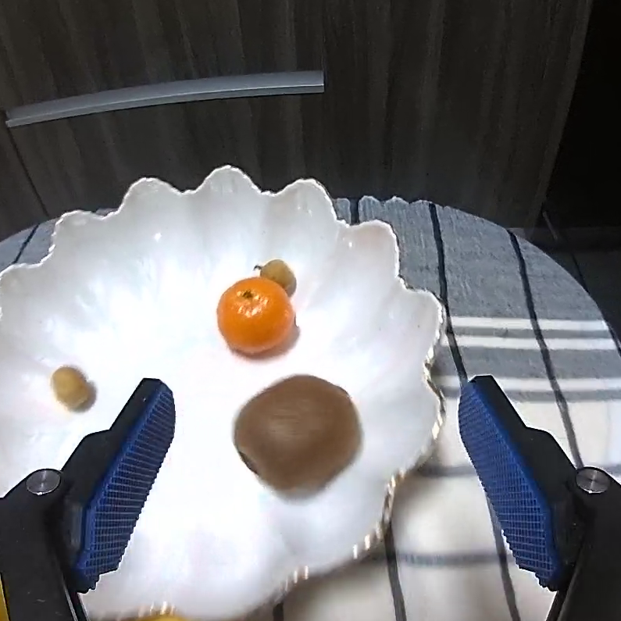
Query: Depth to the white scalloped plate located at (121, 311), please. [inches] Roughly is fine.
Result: 13 in.
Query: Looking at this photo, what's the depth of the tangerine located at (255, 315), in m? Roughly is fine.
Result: 0.28 m.
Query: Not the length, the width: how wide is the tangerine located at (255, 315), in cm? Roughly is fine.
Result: 5 cm.
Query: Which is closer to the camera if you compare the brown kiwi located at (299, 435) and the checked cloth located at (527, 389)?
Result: The brown kiwi.
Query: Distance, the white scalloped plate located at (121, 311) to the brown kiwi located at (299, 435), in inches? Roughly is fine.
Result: 7 in.
